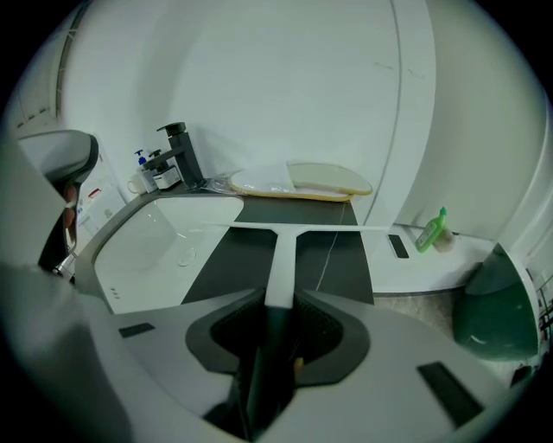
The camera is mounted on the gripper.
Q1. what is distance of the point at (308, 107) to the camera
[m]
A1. That's 0.216 meters.

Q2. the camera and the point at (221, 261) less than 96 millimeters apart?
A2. No

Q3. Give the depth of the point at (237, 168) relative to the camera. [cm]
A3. Somewhere near 34.4 centimeters.

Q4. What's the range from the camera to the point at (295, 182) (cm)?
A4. Looks like 22.4 centimeters.

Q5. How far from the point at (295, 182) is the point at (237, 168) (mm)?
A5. Around 207 millimeters, point to point.

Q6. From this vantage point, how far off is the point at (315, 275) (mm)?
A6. 135 millimeters or so.

